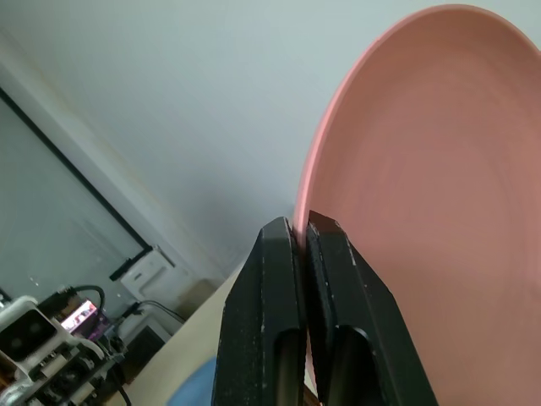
What depth does the camera see the spot at pixel (490, 26) at (centimetres)? Digits only. -> 13.4
What is the distance between the spot at pixel (490, 26) and the spot at pixel (394, 222), measured point to point (centimetres)? Digits only. -> 9.1
For this image, determine the depth of the spot at pixel (235, 318). In centimetres, please. Digits only. -> 6.3
Work out how far the spot at pixel (394, 222) is from the camera's viewpoint. In centimetres, please. Digits only. -> 13.1
What's nearer the camera in this picture, the spot at pixel (404, 139) or the spot at pixel (30, 354)? -> spot at pixel (404, 139)
distance camera the spot at pixel (407, 187)
In centimetres, please. Digits only. -> 13.6
Give me the range from the camera to the spot at pixel (407, 249). In centimetres, please. Digits only. -> 13.4
